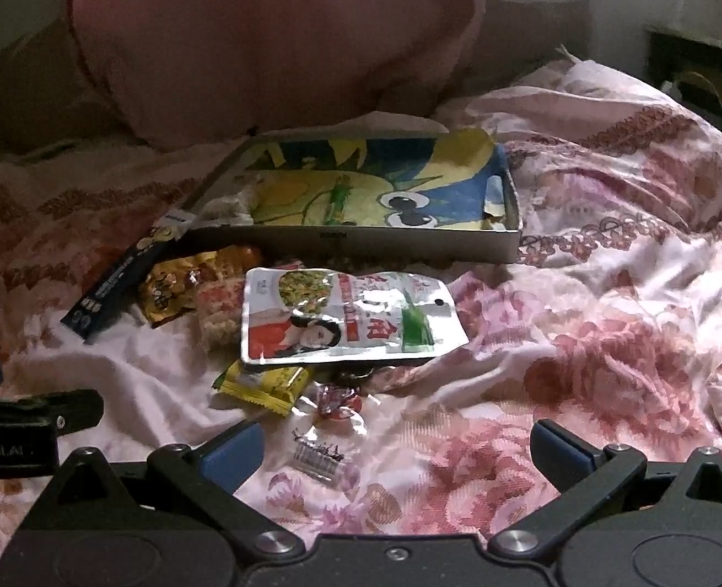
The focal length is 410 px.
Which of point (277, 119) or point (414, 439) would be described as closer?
point (414, 439)

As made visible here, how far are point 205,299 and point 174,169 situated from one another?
1.225 ft

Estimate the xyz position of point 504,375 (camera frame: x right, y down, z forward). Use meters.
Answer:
(0.092, 0.052, 0.250)

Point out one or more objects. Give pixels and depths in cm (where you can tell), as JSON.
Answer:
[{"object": "gold packet", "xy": [177, 286], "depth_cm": 34.0}, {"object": "shallow metal box", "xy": [370, 248], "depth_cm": 37.2}, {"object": "yellow packet", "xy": [265, 384], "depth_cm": 24.9}, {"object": "small clear wrapper", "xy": [321, 456]}, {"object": "pink floral quilt", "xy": [613, 362], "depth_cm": 23.8}, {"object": "long dark stick pack", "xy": [116, 290], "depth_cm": 32.2}]

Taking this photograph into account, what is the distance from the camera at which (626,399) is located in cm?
22.6

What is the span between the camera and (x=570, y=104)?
0.50 meters

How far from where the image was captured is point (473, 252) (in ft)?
1.17

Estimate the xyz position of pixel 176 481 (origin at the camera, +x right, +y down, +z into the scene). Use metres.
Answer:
(-0.037, 0.036, 0.069)

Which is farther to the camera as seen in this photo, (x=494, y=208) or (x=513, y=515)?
(x=494, y=208)

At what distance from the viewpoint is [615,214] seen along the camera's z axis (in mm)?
385

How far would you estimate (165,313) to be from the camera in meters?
0.33

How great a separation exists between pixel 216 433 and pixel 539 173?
0.44m

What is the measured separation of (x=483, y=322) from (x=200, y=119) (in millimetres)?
719

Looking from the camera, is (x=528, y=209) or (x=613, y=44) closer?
(x=528, y=209)

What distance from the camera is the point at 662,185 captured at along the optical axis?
1.343ft

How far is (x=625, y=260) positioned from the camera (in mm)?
348

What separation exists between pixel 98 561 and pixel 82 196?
2.169 ft

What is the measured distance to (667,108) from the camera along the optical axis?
0.41 m
